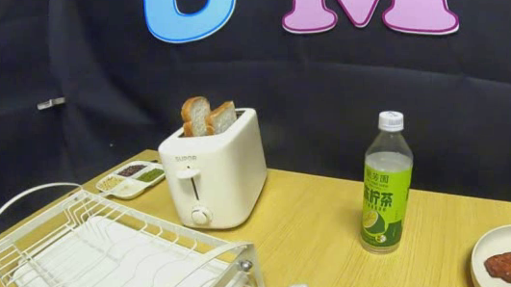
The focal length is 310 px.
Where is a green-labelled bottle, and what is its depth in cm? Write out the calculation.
Location: (387, 188)
Endpoints: (364, 179), (410, 181)
Size in pixels = √((410 − 364)² + (181 − 179)²) = 46 px
True size ≈ 5.4 cm
Depth = focal length × true size ÷ size in pixels = 310 × 5.4 ÷ 46 = 36.4 cm
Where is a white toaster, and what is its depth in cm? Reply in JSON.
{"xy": [214, 174], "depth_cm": 42.2}
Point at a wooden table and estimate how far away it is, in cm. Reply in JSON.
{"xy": [293, 239], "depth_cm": 44.7}
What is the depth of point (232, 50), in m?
0.621
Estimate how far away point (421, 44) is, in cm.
50.2
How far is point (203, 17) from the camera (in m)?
0.597
